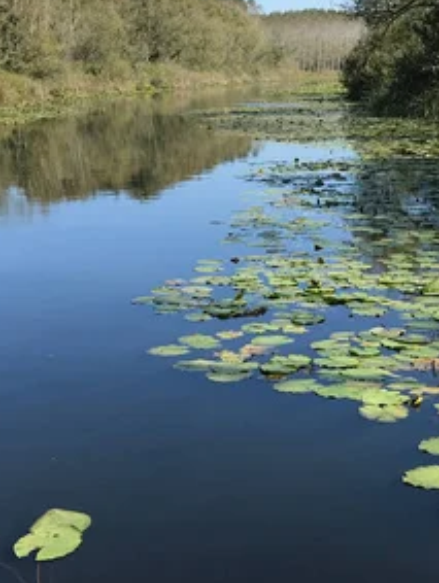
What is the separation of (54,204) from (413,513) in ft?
26.0

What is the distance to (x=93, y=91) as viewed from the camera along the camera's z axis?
1609 inches

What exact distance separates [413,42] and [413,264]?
1716cm

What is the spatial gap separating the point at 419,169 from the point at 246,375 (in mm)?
7783

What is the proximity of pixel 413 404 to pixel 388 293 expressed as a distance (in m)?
1.78

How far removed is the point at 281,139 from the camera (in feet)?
57.0

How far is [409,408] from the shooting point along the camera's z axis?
132 inches

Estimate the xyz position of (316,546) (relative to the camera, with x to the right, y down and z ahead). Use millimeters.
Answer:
(283, 746, 2447)

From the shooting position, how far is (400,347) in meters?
4.04

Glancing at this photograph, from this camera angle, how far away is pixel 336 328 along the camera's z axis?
446 centimetres

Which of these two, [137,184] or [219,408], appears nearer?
[219,408]

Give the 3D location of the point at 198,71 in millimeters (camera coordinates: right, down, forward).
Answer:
(-1378, -15534, 60920)

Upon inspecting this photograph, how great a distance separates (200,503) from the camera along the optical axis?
2.73m

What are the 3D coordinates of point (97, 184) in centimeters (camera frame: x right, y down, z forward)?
(-161, -143, 1162)

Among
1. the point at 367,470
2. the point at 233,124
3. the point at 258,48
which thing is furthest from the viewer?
the point at 258,48

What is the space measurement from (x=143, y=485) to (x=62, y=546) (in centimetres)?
49

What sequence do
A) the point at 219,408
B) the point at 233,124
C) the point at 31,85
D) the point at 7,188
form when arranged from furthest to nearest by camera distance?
the point at 31,85, the point at 233,124, the point at 7,188, the point at 219,408

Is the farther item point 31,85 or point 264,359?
point 31,85

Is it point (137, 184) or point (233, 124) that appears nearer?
point (137, 184)

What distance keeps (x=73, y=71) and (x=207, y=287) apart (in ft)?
127

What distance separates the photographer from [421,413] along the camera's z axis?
10.8 ft

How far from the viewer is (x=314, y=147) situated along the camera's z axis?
15.1 meters

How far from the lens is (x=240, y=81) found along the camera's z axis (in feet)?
212
